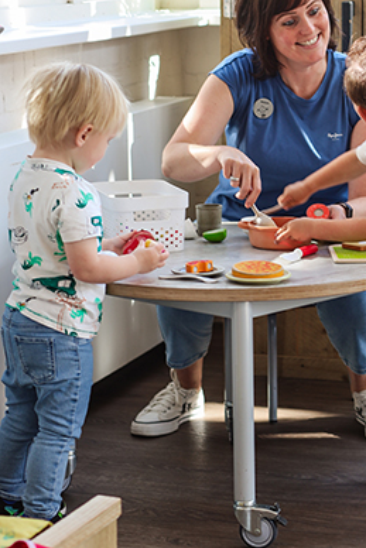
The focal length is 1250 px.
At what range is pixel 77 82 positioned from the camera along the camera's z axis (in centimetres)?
251

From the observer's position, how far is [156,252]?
258cm

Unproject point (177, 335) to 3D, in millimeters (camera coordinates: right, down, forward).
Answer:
(-14, 161, 3326)

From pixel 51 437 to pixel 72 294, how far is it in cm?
30

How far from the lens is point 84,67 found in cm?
255

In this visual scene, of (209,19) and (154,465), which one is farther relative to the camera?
(209,19)

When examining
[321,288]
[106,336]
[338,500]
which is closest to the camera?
[321,288]

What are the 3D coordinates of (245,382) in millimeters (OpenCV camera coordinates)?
(128, 220, 2580)

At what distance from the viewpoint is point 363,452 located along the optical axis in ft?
10.6

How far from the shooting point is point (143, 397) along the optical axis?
12.2ft

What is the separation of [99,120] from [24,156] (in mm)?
532

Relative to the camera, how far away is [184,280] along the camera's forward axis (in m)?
2.55

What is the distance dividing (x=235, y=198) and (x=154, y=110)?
2.25 feet

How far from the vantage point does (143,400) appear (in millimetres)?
3696

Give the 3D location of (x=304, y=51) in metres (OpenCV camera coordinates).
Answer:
(0.31, -0.56, 3.12)

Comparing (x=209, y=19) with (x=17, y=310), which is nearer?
(x=17, y=310)

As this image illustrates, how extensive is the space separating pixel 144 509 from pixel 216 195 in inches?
34.9

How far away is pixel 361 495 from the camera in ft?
9.75

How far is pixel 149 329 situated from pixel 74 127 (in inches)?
58.1

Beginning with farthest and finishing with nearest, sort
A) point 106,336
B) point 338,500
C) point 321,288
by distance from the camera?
1. point 106,336
2. point 338,500
3. point 321,288

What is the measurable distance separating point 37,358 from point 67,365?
6 cm

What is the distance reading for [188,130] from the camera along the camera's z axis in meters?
3.20

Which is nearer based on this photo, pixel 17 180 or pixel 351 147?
pixel 17 180
